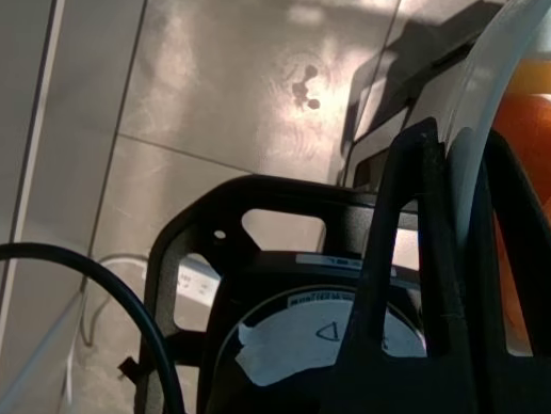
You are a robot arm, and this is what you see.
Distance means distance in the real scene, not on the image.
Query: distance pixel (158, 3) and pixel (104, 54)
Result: approx. 23 centimetres
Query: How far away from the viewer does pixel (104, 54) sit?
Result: approx. 91 centimetres
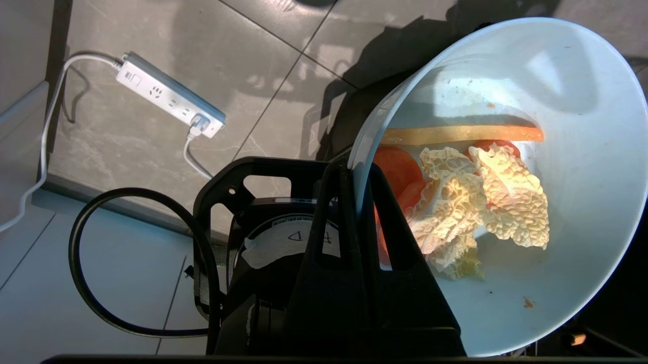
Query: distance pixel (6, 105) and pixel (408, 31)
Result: approx. 65 centimetres
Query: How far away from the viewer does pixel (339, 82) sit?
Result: approx. 67 centimetres
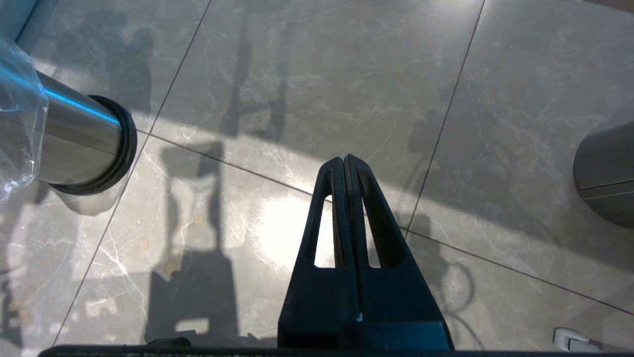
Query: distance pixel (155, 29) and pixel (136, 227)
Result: approx. 45 centimetres
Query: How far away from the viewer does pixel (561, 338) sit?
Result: approx. 55 centimetres
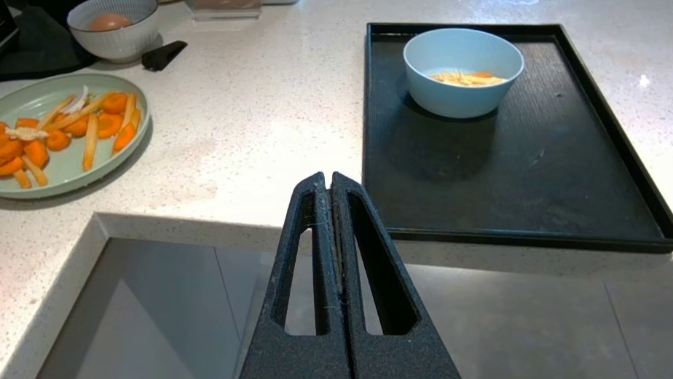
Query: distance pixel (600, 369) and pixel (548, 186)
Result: approx. 95 centimetres
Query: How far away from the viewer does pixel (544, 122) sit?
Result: approx. 53 centimetres
